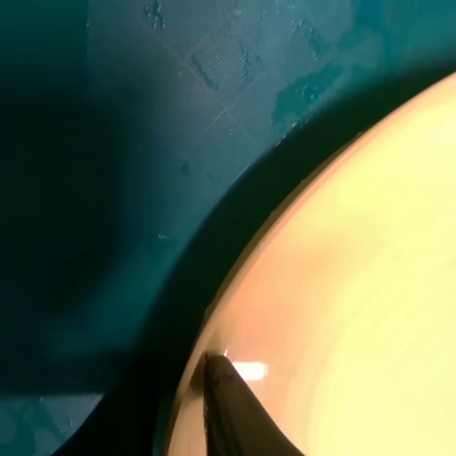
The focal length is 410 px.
Operator: From this vantage point, how far off is the plate at [407, 253]?
[a] 10.1 cm
[b] 20.9 cm
Robot: [a]
Operator: How far is the plate at [407, 253] displaced sideways from the gripper fingers?
[a] left: 5.6 cm
[b] right: 5.6 cm
Robot: [b]
Operator: Estimate the vertical offset, in the end effector's frame, from the end-effector axis to the plate at [407, 253].
[a] up: 2.2 cm
[b] down: 2.2 cm
Robot: [a]
